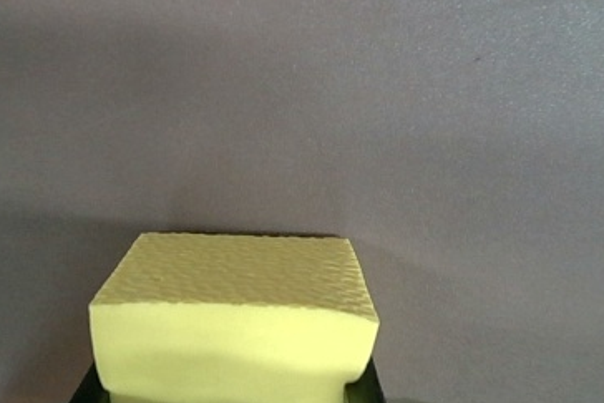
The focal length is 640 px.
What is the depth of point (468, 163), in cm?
18.8
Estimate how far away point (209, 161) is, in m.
0.188
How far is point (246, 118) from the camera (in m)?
0.187
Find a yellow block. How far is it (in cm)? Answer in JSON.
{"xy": [231, 339], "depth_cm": 12.1}
